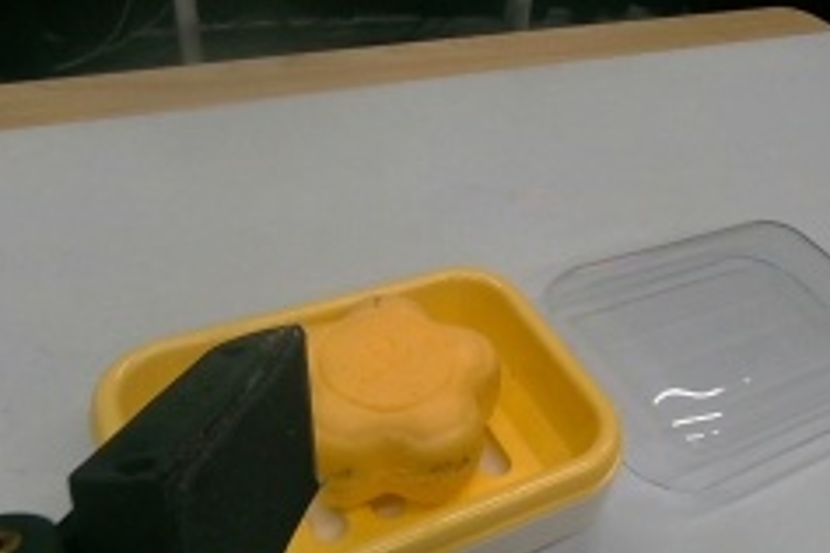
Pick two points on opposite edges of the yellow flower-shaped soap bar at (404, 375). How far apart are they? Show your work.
Physical size ~ 5.8 cm
Edge pixels: (401, 298), (410, 497)
Size in the image = sqrt((410 - 401)**2 + (497 - 298)**2) = 199 px
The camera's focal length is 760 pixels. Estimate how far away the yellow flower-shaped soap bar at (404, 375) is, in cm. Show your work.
Depth = focal length * physical size / size in the image = 760 * 5.8 / 199 = 22.2 cm
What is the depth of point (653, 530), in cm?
23.1
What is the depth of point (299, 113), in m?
0.390
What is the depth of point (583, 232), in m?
0.343
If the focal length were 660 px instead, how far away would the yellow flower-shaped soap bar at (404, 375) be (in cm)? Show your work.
Depth = focal length * physical size / size in the image = 660 * 5.8 / 199 = 19.2 cm
